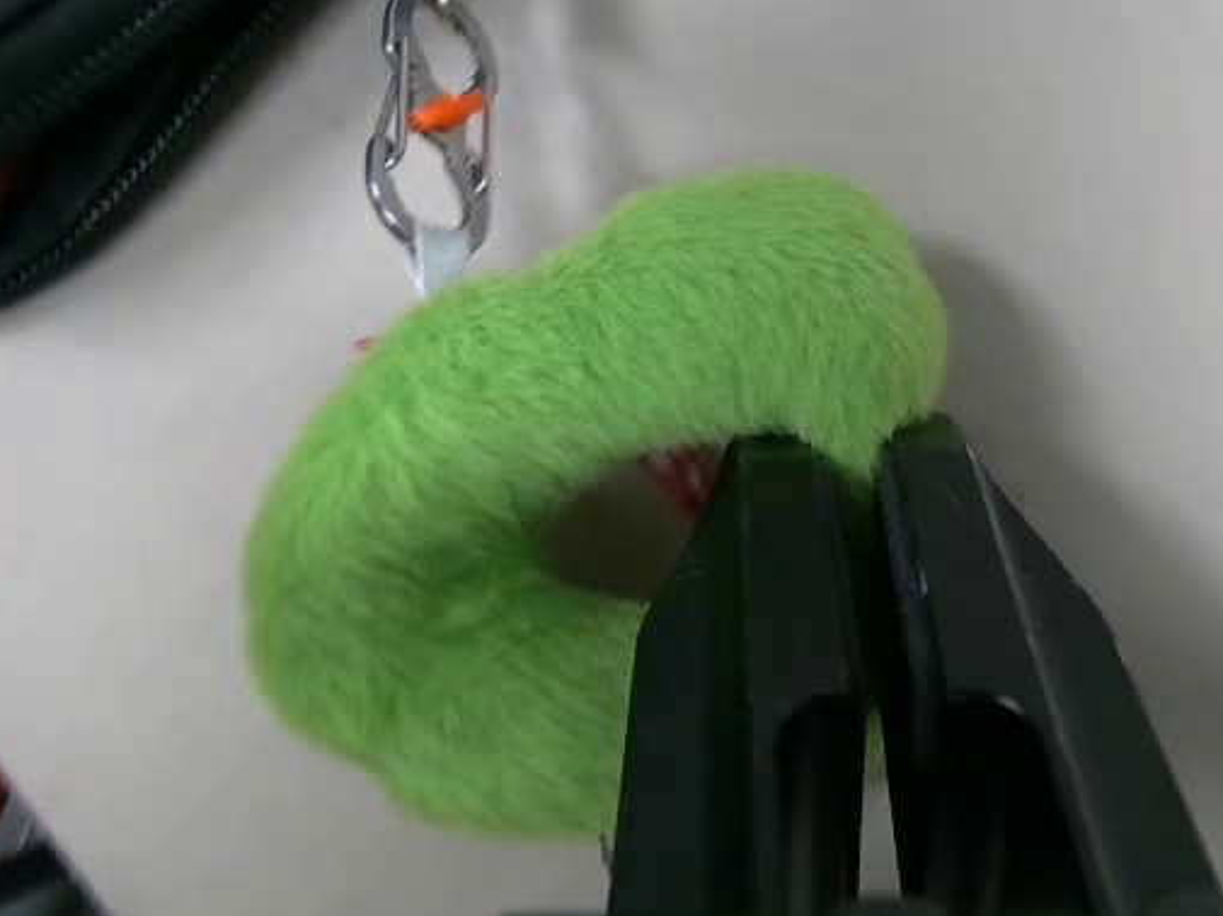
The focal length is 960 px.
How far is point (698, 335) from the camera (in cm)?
8.4
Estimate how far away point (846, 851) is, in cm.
6.3
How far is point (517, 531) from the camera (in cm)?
8.9
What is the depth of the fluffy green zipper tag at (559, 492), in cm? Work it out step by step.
Actual size ≈ 6.9 cm
Edges: (355, 762), (802, 173)
Size in pixels = sqrt((802 - 355)^2 + (762 - 173)^2) = 739 px
Depth = focal length * actual size / size in pixels = 960 * 6.9 / 739 = 9.0 cm
